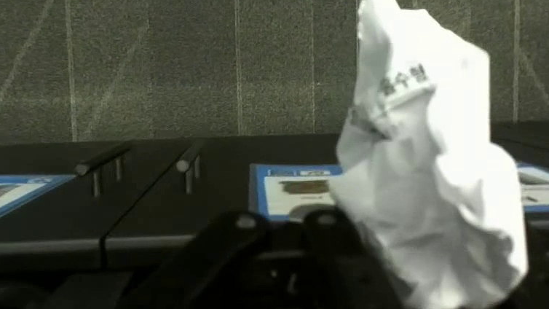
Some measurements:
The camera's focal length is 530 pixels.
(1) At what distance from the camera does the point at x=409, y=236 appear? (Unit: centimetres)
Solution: about 11.4cm
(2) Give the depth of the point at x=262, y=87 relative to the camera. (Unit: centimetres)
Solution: about 100.3cm
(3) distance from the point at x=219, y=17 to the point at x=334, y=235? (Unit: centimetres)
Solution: about 91.1cm
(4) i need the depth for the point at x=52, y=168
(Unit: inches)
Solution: about 24.7in
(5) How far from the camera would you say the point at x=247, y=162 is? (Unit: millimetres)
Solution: about 629mm
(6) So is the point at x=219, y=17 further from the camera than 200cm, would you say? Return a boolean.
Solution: false
